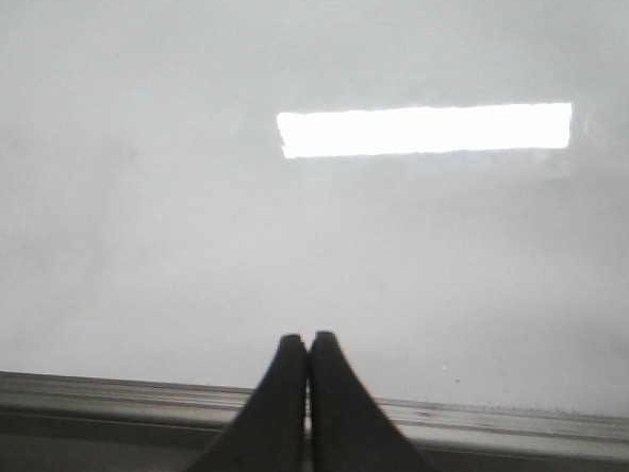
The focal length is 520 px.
- farther from lens, the spot at <72, 200> or the spot at <337, 455>: The spot at <72, 200>
- the spot at <601, 212> distance from lens: 27.7 centimetres
- estimated 3D distance, the spot at <343, 7> to the spot at <213, 413>: 25.5 centimetres
- the spot at <72, 200> ↔ the spot at <364, 306> distance: 18.8 centimetres
